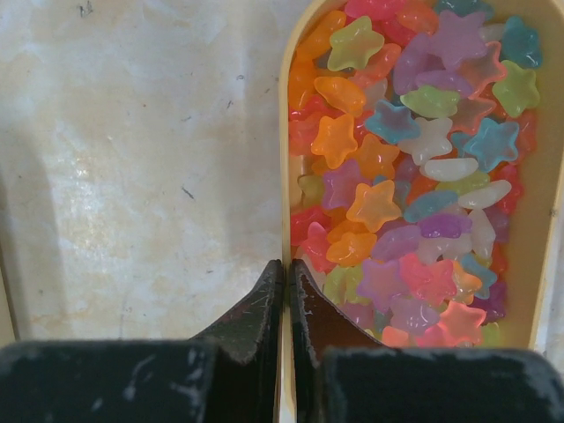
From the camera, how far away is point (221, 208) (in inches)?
7.02

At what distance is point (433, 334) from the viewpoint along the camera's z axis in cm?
15.7

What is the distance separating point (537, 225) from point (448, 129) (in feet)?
0.168

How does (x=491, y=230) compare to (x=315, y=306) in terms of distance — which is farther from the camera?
(x=491, y=230)

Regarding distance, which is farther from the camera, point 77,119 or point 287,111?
point 77,119

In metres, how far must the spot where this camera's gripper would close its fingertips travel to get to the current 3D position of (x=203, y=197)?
0.055

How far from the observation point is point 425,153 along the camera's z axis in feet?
0.475

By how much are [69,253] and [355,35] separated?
0.522 feet

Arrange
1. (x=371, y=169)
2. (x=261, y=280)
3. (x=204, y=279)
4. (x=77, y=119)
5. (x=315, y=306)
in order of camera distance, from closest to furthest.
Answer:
1. (x=315, y=306)
2. (x=261, y=280)
3. (x=371, y=169)
4. (x=77, y=119)
5. (x=204, y=279)

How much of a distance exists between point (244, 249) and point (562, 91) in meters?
0.144

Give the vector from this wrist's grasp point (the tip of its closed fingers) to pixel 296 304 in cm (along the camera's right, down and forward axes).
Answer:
(0.1, 0.3, -5.0)

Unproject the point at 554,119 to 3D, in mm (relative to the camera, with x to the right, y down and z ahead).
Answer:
(100, -34, 135)

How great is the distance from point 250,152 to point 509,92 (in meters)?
0.106

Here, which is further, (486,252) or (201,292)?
(201,292)

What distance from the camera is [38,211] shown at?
178 mm

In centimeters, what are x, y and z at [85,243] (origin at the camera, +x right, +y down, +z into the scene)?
(-9.2, 1.5, 18.2)

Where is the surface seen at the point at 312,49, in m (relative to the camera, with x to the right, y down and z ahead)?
(0.011, -0.059, 0.138)

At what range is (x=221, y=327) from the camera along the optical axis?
8.3 cm

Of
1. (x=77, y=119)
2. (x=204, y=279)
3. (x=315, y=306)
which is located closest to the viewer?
(x=315, y=306)

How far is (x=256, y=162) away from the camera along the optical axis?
0.173 meters

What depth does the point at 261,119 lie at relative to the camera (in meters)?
0.168

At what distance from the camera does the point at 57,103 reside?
0.166 meters

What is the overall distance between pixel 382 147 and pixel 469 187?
39 mm

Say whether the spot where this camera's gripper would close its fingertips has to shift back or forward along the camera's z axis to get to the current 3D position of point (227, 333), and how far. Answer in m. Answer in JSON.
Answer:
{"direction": "back", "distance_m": 0.070}

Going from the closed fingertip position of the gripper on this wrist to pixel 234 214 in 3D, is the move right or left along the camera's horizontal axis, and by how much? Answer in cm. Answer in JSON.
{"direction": "left", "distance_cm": 2.4}

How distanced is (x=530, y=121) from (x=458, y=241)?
0.053 meters

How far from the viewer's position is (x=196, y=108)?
0.167 meters
